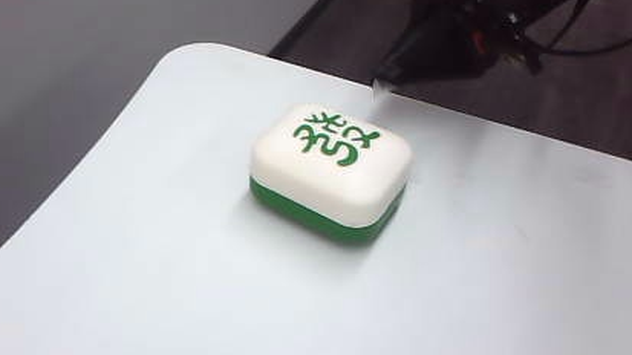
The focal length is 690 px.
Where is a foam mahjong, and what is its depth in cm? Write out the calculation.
Position in the image: (331, 170)
Endpoints: (306, 225), (351, 116)
Size in pixels = √((351 - 306)² + (225 - 116)²) = 118 px
Actual size ≈ 8.6 cm
Distance = focal length · actual size / size in pixels = 690 · 8.6 / 118 = 50.3 cm
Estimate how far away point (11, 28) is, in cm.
95.1
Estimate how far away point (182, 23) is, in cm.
135.0
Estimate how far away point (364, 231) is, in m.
0.48
